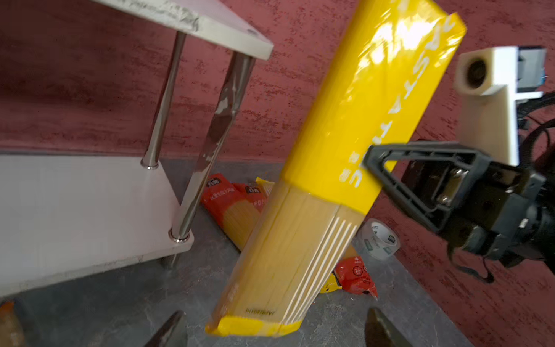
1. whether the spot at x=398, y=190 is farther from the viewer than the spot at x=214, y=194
No.
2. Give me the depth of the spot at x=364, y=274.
55.5 centimetres.
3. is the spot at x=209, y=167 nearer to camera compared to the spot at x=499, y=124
No.
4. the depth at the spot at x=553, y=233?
22.2 centimetres.
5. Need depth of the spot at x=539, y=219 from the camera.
21.6 centimetres.
